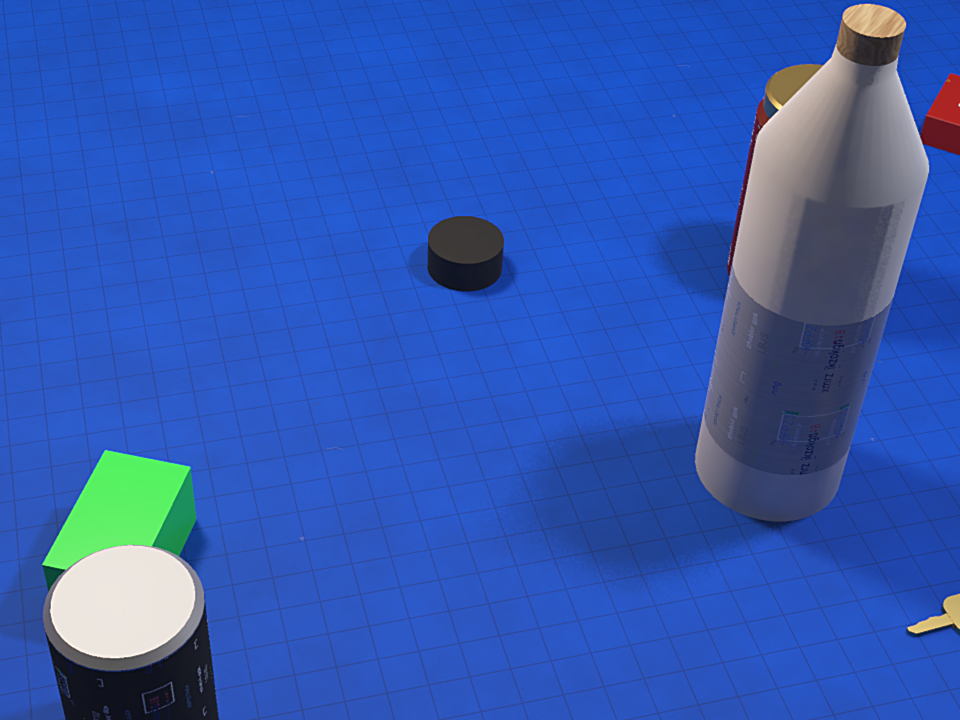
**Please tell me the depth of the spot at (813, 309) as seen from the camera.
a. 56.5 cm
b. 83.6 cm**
b

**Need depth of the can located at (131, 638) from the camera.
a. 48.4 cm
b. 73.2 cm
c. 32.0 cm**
b

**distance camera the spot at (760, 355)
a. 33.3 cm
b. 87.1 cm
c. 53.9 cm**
b

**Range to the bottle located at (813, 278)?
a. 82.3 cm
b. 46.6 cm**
a

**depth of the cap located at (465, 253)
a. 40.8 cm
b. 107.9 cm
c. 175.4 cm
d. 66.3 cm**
b

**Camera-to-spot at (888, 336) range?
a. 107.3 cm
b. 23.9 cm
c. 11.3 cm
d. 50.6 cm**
a

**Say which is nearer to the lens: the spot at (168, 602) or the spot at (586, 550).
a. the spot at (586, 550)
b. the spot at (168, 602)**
b

